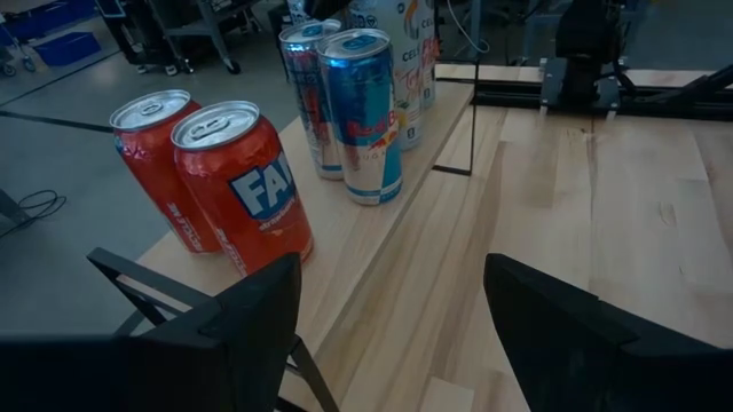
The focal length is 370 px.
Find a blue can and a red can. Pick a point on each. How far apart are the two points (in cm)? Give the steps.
Blue can: pixel (355, 52), depth: about 24.5 cm
Red can: pixel (143, 120), depth: about 23.7 cm
Difference in the image plane: about 14.4 cm
Depth difference = 24.5 - 23.7 = 0.8 cm
Total distance = sqrt(difference in the image plane^2 + depth difference^2) = sqrt(14.4^2 + 0.8^2) = 14.4 cm
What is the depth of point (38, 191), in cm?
236.8
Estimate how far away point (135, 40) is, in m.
3.646
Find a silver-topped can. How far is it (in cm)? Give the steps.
Position in the image: (301, 36)
Edge pixels: (310, 22), (311, 152)
Span in pixels = sqrt((311 - 310)^2 + (152 - 22)^2) = 130 px
Actual span: about 11.1 cm
Distance from the camera = focal length * actual span / span in pixels = 370 * 11.1 / 130 = 31.6 cm
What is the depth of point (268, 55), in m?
3.656
